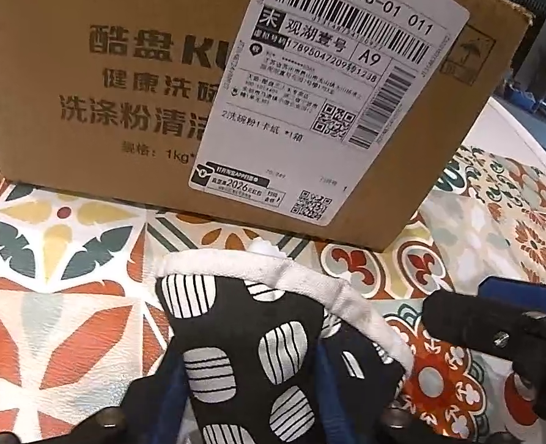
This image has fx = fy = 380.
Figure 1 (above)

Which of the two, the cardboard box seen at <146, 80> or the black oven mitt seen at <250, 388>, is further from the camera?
Looks like the cardboard box.

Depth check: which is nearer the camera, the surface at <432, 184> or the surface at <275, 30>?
The surface at <275, 30> is closer.

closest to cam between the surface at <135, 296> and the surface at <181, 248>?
The surface at <135, 296> sits closer.

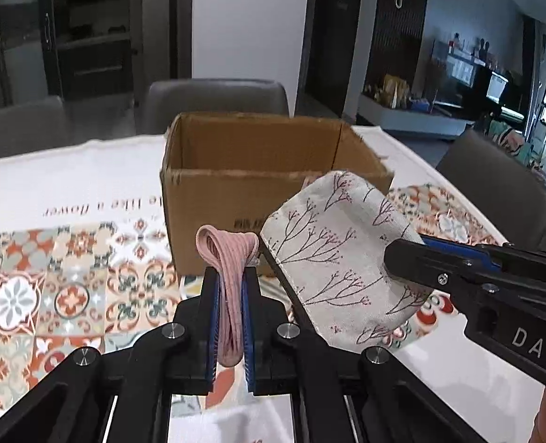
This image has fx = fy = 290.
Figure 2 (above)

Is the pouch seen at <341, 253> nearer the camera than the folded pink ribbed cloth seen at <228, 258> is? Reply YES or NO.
NO.

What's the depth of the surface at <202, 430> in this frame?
Roughly 203 millimetres from the viewpoint.

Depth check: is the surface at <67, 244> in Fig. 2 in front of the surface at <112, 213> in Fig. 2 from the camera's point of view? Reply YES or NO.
YES.

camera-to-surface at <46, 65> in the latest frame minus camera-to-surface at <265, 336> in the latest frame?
The surface at <46, 65> in the latest frame is 870 millimetres farther back.

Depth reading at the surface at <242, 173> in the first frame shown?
166 millimetres or so.

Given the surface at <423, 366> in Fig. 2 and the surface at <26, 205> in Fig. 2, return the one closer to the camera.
The surface at <423, 366> in Fig. 2, it seems.

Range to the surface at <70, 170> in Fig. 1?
The surface at <70, 170> in Fig. 1 sits about 164 millimetres away.

